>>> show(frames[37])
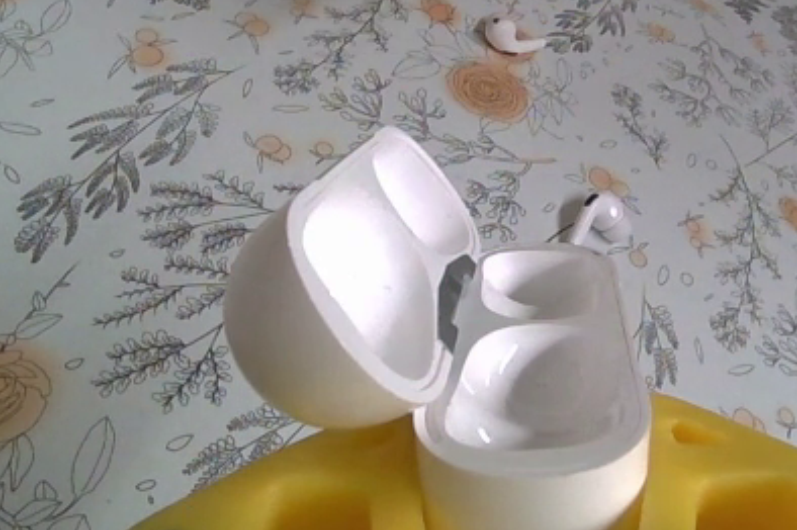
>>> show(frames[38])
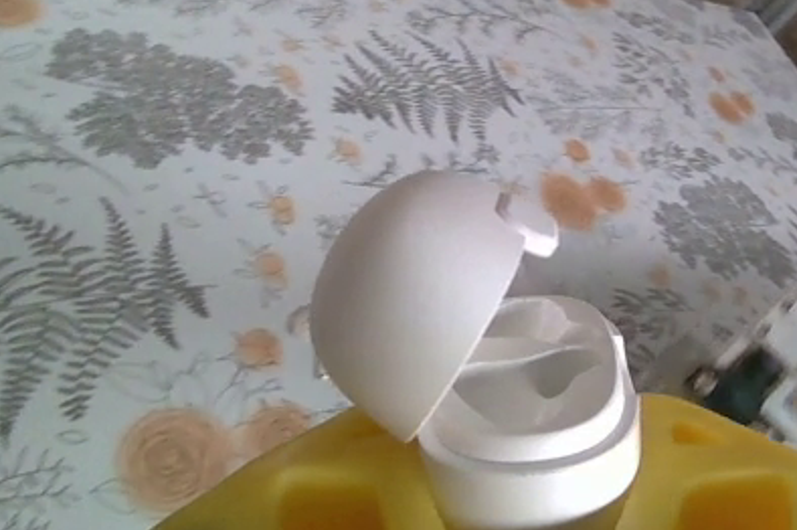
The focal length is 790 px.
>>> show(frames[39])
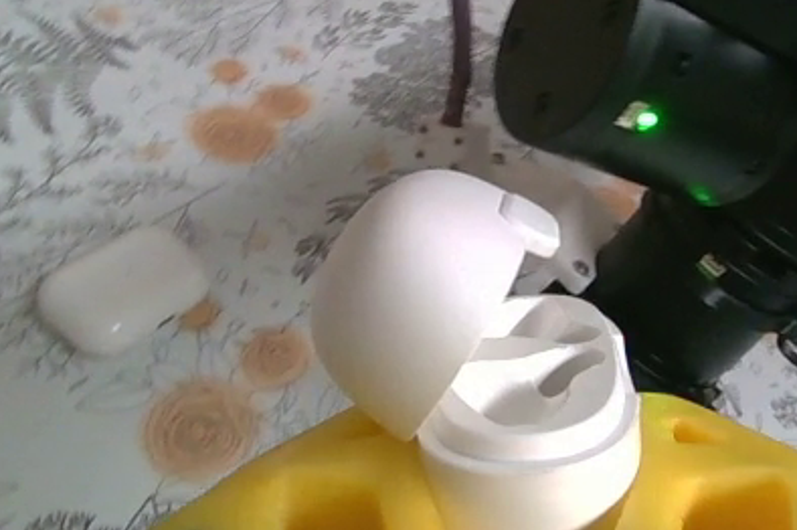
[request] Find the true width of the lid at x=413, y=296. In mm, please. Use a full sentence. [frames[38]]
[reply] The physical width of the lid at x=413, y=296 comes out to 16 millimeters.
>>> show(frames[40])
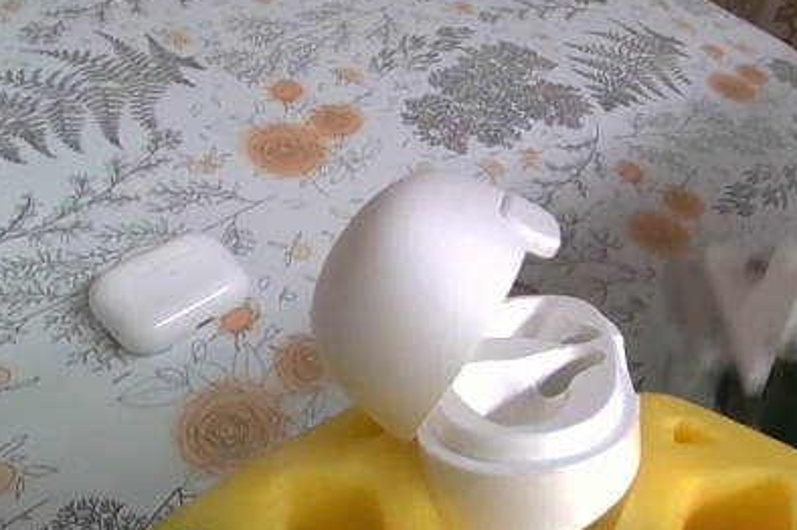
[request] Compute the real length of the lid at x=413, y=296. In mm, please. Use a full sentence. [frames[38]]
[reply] At its longest, the lid at x=413, y=296 measures roughly 24 millimeters.
